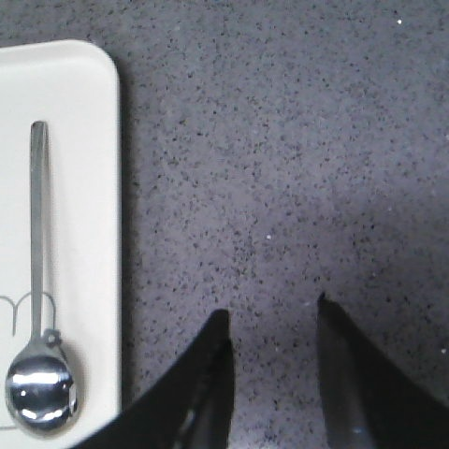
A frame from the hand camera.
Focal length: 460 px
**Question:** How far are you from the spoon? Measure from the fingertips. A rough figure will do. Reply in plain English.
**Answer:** It's 176 millimeters.

